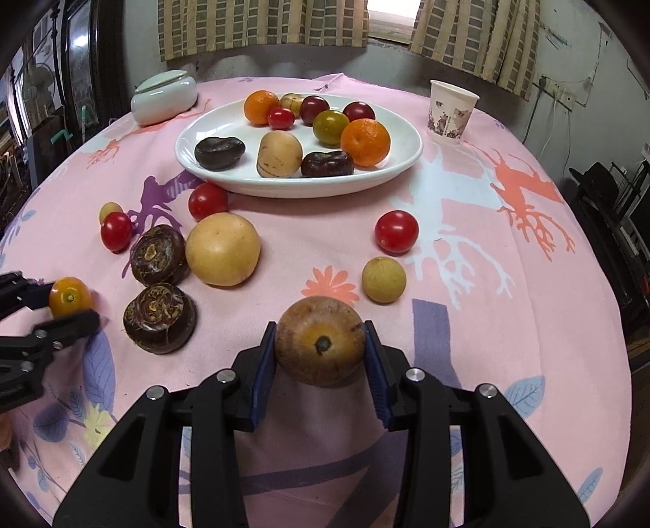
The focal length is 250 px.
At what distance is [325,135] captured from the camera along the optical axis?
225mm

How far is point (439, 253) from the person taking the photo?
0.17m

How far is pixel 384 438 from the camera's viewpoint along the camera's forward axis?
9.5 cm

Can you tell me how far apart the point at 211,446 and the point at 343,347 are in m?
0.06

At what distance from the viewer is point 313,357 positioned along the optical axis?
9.6 cm

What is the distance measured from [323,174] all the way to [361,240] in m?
0.06

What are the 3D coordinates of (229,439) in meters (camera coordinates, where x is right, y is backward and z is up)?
(-0.026, -0.055, -0.049)

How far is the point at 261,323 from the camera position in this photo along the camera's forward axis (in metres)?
0.13

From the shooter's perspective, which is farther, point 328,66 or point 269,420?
point 328,66

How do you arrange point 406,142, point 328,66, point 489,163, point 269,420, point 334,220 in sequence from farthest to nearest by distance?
point 328,66 > point 489,163 > point 406,142 > point 334,220 > point 269,420

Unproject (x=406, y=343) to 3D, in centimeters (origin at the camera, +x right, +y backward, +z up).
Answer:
(4.6, -12.5, -4.2)

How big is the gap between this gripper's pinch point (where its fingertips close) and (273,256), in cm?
6.0

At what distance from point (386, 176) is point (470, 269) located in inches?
3.56

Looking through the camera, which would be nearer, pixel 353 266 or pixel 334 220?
pixel 353 266

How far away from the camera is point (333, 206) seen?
0.623 feet

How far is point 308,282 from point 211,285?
60 mm

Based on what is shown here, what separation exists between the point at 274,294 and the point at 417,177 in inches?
6.95

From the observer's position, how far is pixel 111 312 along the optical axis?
124 mm

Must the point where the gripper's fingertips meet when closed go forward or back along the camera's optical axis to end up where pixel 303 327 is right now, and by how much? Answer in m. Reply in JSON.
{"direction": "back", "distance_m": 0.027}

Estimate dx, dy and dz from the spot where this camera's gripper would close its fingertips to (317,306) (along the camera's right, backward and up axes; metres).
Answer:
(-0.003, 0.019, 0.018)

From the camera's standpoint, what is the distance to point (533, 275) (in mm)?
149

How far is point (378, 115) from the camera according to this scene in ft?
0.90

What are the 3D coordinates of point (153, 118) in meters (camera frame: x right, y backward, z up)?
(-0.303, -0.316, 0.263)

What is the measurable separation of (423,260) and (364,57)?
3.079ft

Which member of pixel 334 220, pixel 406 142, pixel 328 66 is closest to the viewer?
pixel 334 220

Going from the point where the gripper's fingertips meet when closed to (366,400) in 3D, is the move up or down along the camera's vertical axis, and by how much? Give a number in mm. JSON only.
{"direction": "down", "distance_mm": 29}

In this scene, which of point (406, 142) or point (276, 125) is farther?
point (276, 125)
